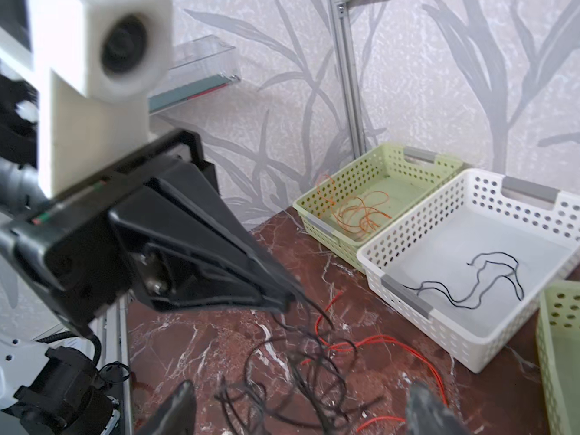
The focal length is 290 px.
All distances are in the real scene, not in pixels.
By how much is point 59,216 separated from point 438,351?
442mm

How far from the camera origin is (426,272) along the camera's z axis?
19.35 inches

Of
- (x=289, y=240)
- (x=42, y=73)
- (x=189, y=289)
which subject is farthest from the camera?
(x=289, y=240)

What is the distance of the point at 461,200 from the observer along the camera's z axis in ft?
1.86

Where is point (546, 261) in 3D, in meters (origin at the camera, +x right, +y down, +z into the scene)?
(0.397, 0.065, 0.441)

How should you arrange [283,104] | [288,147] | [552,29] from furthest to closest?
[288,147] > [283,104] > [552,29]

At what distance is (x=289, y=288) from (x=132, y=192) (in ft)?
0.26

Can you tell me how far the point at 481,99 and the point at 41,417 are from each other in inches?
31.22

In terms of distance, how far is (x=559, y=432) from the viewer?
0.878 ft

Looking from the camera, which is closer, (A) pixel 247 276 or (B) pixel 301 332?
(A) pixel 247 276

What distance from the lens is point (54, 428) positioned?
0.37 m

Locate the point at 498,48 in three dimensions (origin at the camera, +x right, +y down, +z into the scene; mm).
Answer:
(335, -253, 469)

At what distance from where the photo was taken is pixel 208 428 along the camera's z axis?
0.41 metres

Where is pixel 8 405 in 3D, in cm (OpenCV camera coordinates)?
(-32.8, 20.6, 34.4)

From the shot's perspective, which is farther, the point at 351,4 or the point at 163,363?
the point at 351,4

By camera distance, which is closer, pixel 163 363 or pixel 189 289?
pixel 189 289

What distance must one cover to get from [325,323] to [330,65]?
0.60 meters

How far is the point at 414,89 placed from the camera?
2.109 feet

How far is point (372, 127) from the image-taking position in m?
0.81

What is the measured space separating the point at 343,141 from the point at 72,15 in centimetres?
83.5

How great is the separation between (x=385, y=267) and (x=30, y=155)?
1.586 ft

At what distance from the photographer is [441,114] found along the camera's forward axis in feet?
2.00

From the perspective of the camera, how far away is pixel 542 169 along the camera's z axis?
1.596 feet
